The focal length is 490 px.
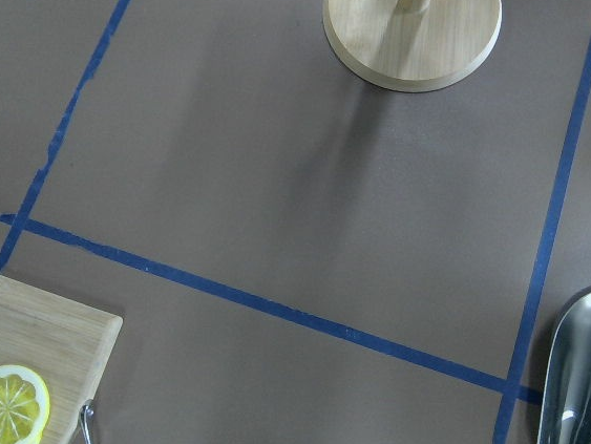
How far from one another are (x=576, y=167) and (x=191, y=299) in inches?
12.70

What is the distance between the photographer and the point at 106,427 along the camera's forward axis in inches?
14.37

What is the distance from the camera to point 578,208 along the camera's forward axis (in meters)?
0.374

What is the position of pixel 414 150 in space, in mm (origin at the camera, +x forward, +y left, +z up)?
(391, -97, 58)

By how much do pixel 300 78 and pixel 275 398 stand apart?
10.10 inches

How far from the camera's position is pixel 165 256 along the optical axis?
1.267 feet

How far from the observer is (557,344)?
33.0 centimetres

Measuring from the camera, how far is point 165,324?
1.235 ft

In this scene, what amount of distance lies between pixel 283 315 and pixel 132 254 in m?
0.129

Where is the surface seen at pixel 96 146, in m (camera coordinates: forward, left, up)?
(0.407, 0.165, 0.063)

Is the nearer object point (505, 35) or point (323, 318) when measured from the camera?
point (323, 318)

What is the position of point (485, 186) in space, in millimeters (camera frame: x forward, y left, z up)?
(382, -152, 28)

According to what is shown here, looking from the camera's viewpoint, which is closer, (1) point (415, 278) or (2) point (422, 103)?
(1) point (415, 278)

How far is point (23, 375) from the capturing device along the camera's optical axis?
1.163ft

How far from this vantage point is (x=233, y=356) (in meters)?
0.369

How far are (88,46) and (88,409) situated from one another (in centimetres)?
29.7

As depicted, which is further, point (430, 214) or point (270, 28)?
point (270, 28)

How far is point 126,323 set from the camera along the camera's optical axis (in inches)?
14.89

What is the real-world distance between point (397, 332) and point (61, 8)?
400mm

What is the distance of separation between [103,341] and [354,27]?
0.317m

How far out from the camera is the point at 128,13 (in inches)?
16.86
